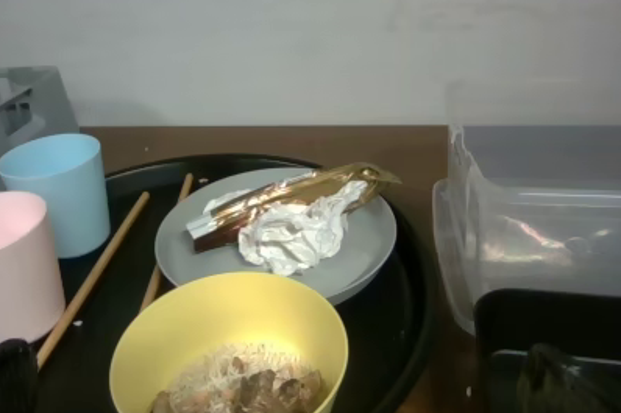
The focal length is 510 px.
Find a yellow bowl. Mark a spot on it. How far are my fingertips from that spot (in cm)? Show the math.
Where the fingertips would meet: at (273, 368), depth ~ 9.5 cm
Yellow bowl: at (233, 307), depth ~ 30.7 cm
Forward = object depth - fingertip depth = 30.7 - 9.5 = 21.2 cm
Right of the fingertips ~ -2.5 cm
Down from the fingertips ~ 4.1 cm
Total distance = sqrt(forward**2 + right**2 + down**2) = sqrt(21.2**2 + (-2.5)**2 + 4.1**2) = 21.7 cm
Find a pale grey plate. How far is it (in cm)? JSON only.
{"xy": [339, 276], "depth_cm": 37.0}
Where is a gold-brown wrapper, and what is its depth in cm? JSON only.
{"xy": [214, 229], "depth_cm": 39.5}
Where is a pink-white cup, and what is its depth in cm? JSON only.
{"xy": [7, 309], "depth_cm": 31.4}
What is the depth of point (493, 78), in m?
0.578
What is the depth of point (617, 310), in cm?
27.5
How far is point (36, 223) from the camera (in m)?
0.310
